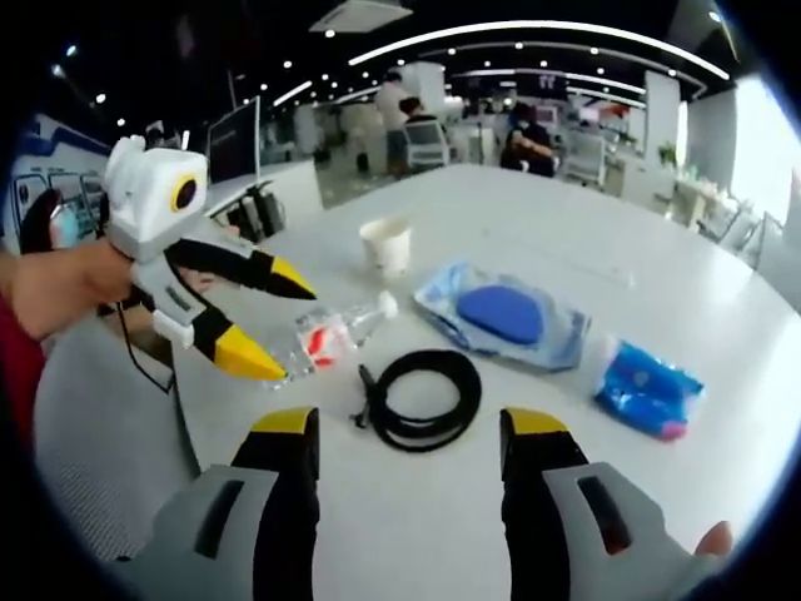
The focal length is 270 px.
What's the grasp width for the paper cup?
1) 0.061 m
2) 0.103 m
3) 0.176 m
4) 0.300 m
1
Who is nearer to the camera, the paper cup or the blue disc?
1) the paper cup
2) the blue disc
2
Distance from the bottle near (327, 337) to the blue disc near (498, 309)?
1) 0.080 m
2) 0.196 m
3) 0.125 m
2
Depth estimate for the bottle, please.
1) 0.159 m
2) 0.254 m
2
